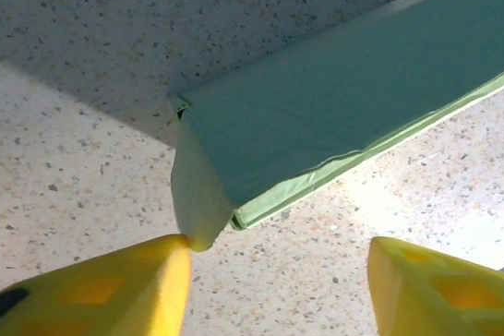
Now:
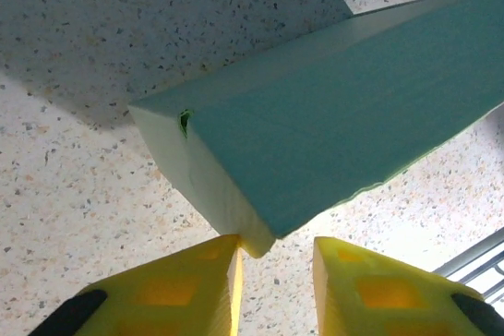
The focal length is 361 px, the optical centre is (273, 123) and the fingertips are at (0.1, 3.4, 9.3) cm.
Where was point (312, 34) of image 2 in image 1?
[343, 23]
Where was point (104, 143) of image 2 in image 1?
[152, 153]
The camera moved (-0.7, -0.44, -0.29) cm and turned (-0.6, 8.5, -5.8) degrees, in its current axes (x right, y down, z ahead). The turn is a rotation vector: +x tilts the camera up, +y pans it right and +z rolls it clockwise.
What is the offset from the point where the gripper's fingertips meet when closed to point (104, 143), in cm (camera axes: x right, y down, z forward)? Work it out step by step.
In image 1: (152, 153)
Lens distortion: small
With the camera's turn undone = (152, 153) rotated by (0.6, -8.5, 5.8) degrees = (87, 135)
Parallax in x = 87 - 104 = -17 px
Pixels from centre = 87 - 273 = -186 px
Depth = (focal length × move right - pixels from centre × move ahead) / parallax = (361 × (-0.7) - (-186) × (-0.29)) / (-17) = (-252.7 - 53.94) / (-17) = -306.64 / (-17) = 18.0 cm
Right of the camera = (x - centre x) × depth / focal length = (104 - 273) × 18.0 / 361 = -8.4 cm
Down from the camera = (y - centre y) × depth / focal length = (143 - 123) × 18.0 / 361 = 1.0 cm
From the fingertips = (right, down, depth) - fingertips = (-8.4, 1.0, 18.0) - (0.1, 3.4, 9.3) = (-8.5, -2.4, 8.7) cm
Between the fingers? no
